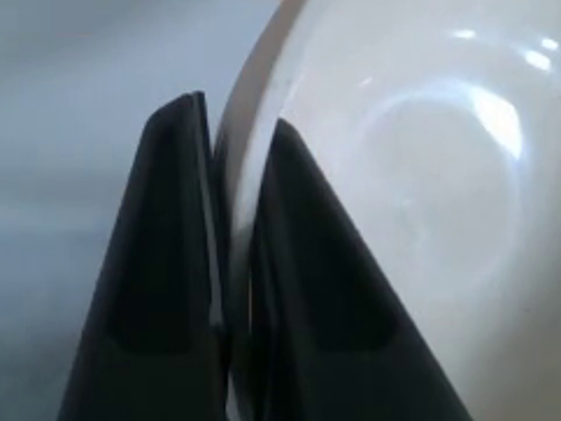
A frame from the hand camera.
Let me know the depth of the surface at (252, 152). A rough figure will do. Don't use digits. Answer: Four inches.
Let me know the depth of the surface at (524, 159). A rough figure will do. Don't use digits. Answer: Seven inches.
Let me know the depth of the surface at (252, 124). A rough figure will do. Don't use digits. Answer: Four inches.
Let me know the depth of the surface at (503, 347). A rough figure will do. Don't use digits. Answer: Seven inches.
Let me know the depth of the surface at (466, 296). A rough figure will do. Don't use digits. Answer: Seven inches.
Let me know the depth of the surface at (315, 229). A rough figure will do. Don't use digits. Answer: Three inches.
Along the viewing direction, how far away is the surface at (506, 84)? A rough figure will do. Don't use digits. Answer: Seven inches.
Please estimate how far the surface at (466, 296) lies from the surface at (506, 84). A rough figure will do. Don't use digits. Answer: Two inches.
